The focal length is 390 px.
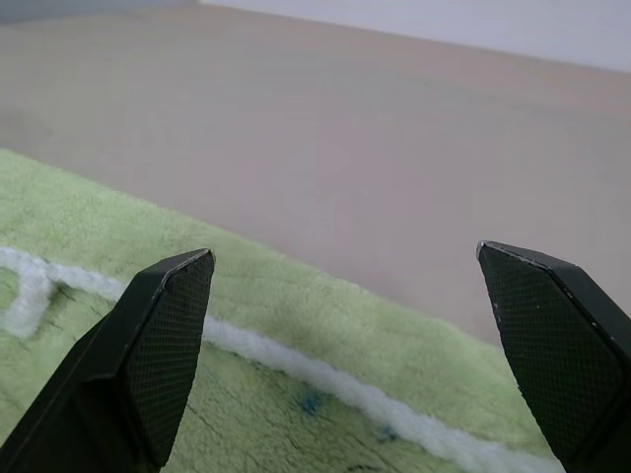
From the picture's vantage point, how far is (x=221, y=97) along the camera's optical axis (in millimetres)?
377

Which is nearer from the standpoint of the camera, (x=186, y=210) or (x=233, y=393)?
(x=233, y=393)

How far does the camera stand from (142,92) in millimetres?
385

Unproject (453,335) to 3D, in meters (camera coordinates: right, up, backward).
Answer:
(0.056, -0.039, -0.151)

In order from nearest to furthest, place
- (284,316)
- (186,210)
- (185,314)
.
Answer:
(185,314), (284,316), (186,210)

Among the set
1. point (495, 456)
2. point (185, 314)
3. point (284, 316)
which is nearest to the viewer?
point (185, 314)

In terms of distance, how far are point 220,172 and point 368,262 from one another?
0.13m

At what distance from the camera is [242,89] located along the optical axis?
0.40 m

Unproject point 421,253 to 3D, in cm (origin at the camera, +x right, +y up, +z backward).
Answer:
(5.6, -0.9, -19.8)

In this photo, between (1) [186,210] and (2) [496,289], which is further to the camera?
(1) [186,210]

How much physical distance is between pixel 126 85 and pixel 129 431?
0.42m

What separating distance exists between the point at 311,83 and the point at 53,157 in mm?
257

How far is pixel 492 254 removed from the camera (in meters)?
0.10

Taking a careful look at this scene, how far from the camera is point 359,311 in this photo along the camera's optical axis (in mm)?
161

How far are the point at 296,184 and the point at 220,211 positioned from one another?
5.3cm

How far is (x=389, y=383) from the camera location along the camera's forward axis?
13.5cm

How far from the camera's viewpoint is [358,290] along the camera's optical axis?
0.17 meters

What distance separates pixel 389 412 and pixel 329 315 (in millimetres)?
44

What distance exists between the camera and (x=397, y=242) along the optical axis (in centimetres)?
20.5

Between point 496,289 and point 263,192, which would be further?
point 263,192

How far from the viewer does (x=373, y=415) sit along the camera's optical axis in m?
0.13

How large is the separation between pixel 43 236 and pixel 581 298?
218mm

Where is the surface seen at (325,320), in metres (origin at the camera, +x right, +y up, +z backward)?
(0.006, -0.034, -0.156)
